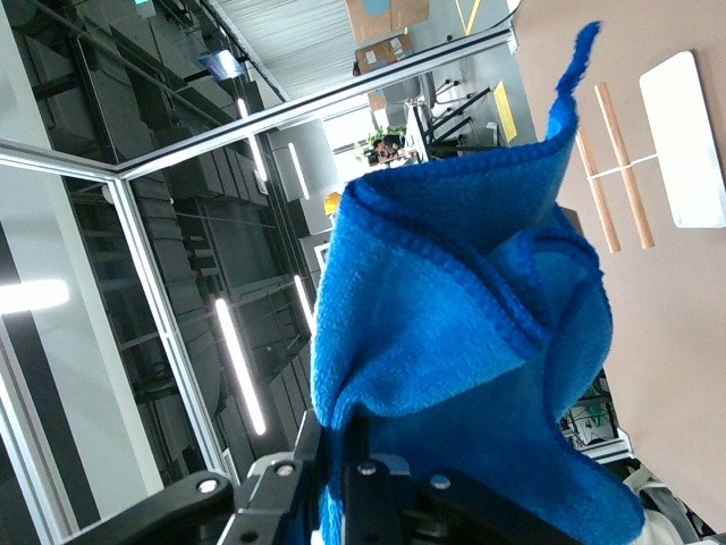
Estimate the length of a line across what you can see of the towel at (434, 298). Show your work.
True size ≈ 9.2 cm
Endpoints: (316, 309), (602, 283)
Apparent size = √((602 - 316)² + (309 - 283)²) = 287 px
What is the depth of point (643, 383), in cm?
99.3
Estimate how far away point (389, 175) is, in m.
0.121
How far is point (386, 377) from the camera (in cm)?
13.3
